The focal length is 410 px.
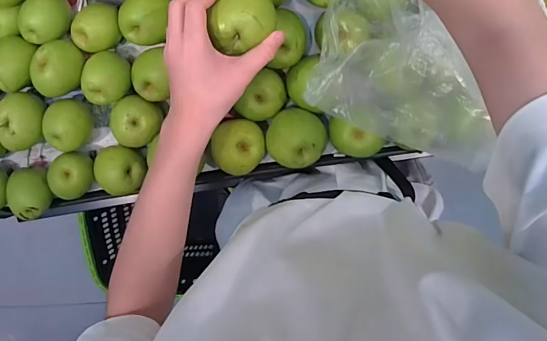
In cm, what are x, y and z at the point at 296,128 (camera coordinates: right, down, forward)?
(2.9, -5.3, 51.6)

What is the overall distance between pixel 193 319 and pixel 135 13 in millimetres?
375

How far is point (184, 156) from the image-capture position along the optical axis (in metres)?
0.40

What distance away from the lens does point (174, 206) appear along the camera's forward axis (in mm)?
416

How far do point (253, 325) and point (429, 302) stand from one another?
0.14m

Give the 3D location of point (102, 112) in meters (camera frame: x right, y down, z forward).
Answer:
(-0.253, -0.091, 0.573)

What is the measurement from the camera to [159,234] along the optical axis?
413 mm

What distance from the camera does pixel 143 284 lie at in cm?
40.9

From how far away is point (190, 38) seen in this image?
0.36m

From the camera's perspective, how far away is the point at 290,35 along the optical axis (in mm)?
481

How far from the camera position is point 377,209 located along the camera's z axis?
42.8 cm

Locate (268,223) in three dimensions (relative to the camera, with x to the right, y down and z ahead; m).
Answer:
(-0.005, 0.056, 0.433)

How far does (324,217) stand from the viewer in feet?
1.40

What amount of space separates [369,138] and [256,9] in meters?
0.22

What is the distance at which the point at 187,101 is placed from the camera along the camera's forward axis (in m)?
0.39
